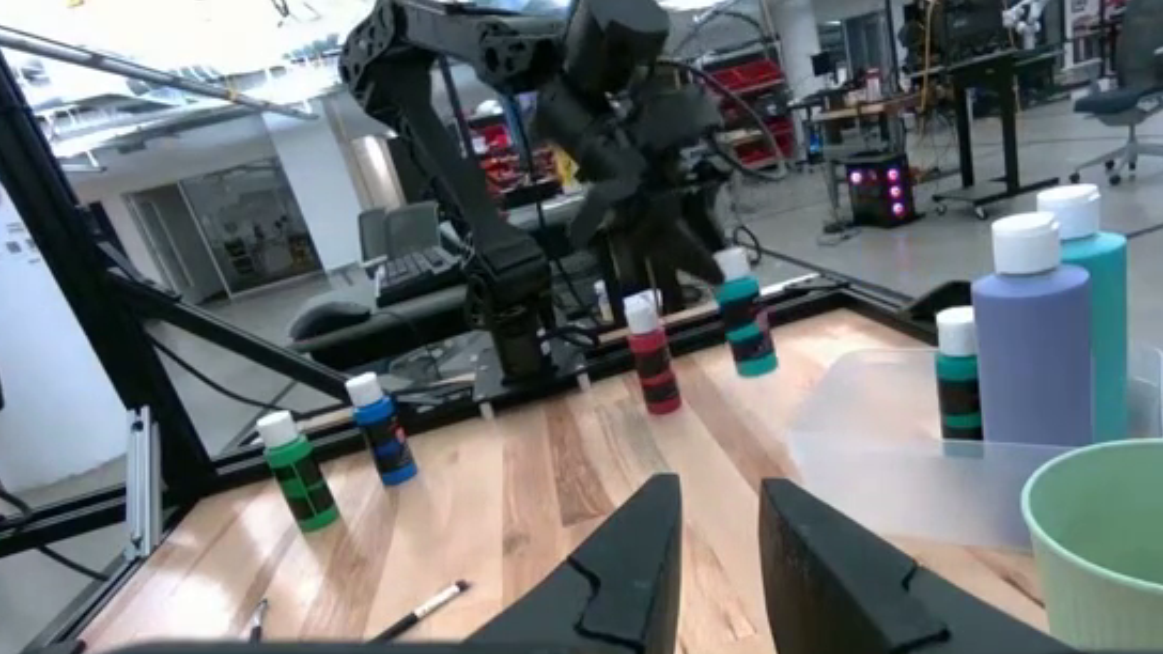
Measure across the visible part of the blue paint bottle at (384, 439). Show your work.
Actual span ≈ 10.0 cm
Edges: (362, 377), (399, 481)
Span in the image = √((399 − 362)² + (481 − 377)²) = 110 px
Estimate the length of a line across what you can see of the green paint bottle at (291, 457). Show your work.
Actual span ≈ 10.2 cm
Edges: (271, 415), (324, 527)
Span in the image = √((324 − 271)² + (527 − 415)²) = 124 px
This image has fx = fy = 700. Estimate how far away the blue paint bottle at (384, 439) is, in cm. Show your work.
Distance = focal length × actual span / span in the image = 700 × 10.0 / 110 = 63.6 cm
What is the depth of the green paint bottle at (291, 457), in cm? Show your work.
Distance = focal length × actual span / span in the image = 700 × 10.2 / 124 = 57.6 cm
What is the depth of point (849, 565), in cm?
7.5
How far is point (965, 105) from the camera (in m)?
4.242
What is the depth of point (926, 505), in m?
0.369
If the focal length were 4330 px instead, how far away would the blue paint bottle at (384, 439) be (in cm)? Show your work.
Distance = focal length × actual span / span in the image = 4330 × 10.0 / 110 = 393.6 cm
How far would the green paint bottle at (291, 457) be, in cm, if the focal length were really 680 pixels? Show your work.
Distance = focal length × actual span / span in the image = 680 × 10.2 / 124 = 55.9 cm
